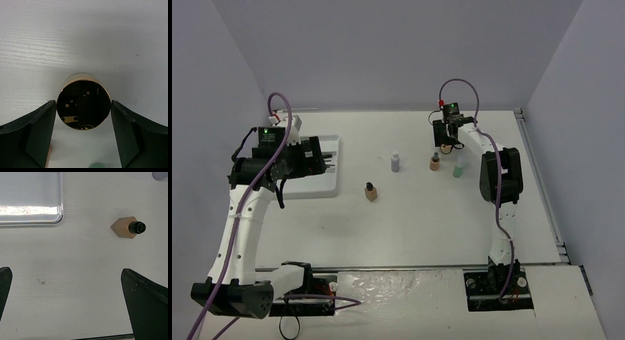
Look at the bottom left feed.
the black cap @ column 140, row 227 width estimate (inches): 1.1
